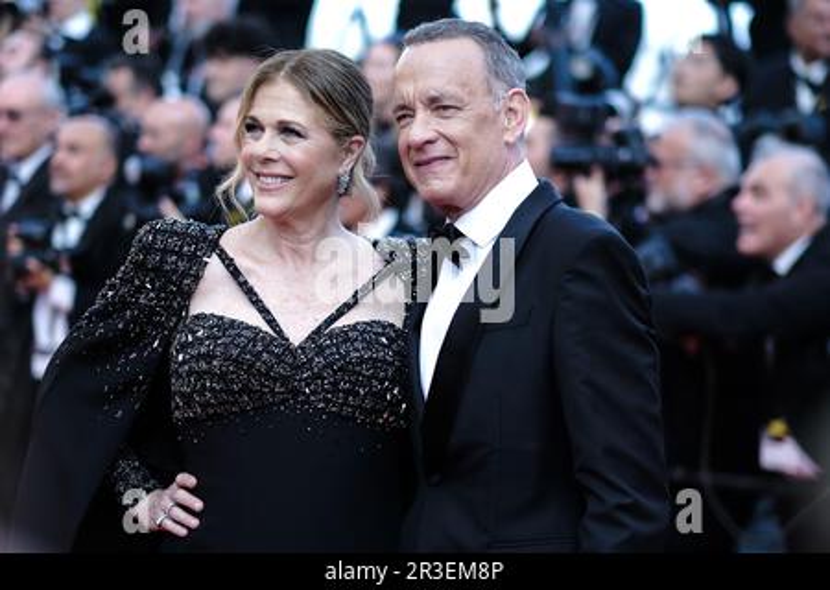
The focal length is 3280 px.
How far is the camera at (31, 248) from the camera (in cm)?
1318.0
